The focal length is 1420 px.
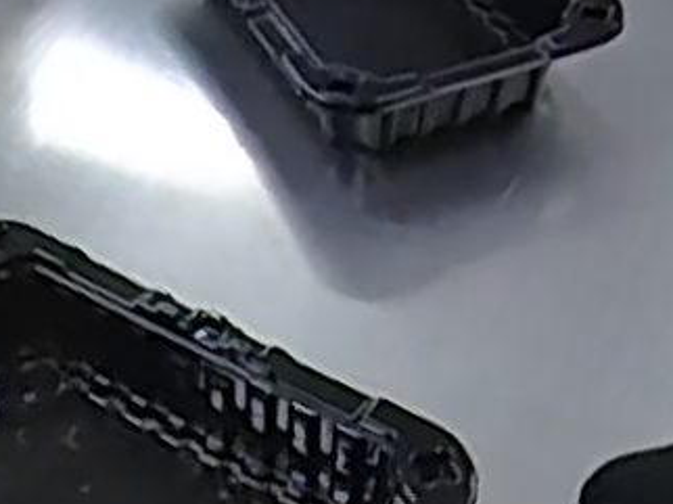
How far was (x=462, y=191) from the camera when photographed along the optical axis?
52.0 cm

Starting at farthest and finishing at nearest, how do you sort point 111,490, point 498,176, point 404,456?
point 498,176 > point 111,490 > point 404,456

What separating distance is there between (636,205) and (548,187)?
0.108 feet

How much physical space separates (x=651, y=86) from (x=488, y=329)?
0.14 metres

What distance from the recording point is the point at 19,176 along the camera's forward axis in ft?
1.72

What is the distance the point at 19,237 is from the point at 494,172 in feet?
0.59

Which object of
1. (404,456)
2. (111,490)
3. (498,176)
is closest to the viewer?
(404,456)

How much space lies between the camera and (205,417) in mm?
425

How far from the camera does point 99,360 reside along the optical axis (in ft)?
1.45

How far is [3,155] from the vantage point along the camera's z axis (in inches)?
21.10

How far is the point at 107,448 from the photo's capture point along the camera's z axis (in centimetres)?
42.7

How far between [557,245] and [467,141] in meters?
0.06

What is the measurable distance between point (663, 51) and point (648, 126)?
0.04m

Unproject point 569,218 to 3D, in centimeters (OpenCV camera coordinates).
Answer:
(8.5, -1.2, 51.6)

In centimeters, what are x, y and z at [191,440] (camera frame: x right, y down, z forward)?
(-4.4, 5.7, 42.6)

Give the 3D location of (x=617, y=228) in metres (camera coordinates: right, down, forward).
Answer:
(0.102, -0.008, 0.513)

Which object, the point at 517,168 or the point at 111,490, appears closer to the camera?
the point at 111,490

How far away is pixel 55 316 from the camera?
0.44m

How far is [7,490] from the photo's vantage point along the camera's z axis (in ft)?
1.35

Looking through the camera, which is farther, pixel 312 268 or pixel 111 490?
pixel 312 268

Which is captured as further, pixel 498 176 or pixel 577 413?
pixel 498 176

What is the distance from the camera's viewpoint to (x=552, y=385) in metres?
0.47

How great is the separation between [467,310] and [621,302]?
2.13 inches
